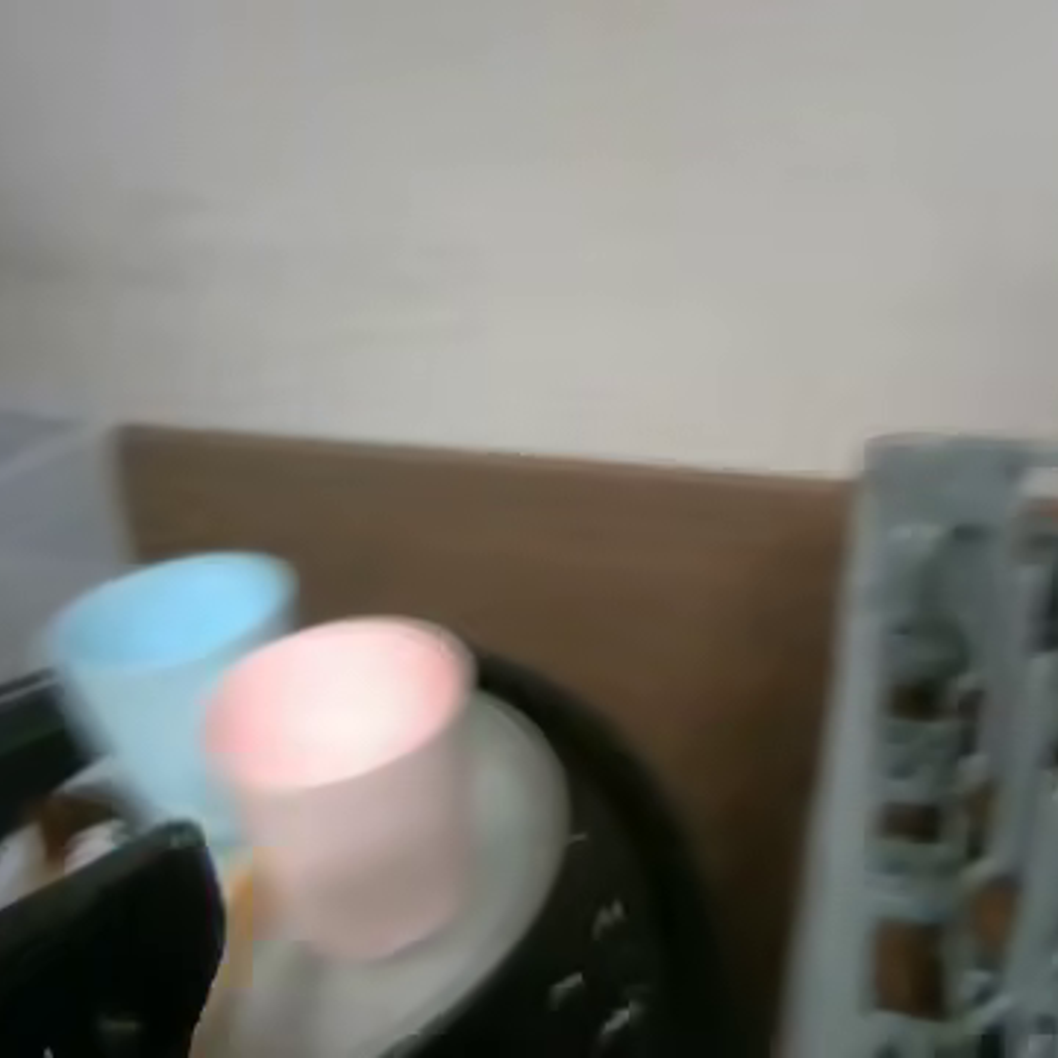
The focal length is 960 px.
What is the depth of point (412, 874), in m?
0.283
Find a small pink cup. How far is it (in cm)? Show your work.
Position in the image: (339, 706)
Opposite edges: (339, 624), (339, 956)
Size in the image = 956 - 624 = 332 px
Actual size ≈ 10.2 cm
Depth = focal length · actual size / size in the image = 960 · 10.2 / 332 = 29.5 cm
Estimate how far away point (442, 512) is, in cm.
60.4
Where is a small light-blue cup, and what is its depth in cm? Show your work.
Position in the image: (151, 636)
Opposite edges: (128, 792), (186, 558)
Size in the image = √((186 - 128)² + (792 - 558)²) = 241 px
Actual size ≈ 8.5 cm
Depth = focal length · actual size / size in the image = 960 · 8.5 / 241 = 33.9 cm
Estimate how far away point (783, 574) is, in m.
0.524
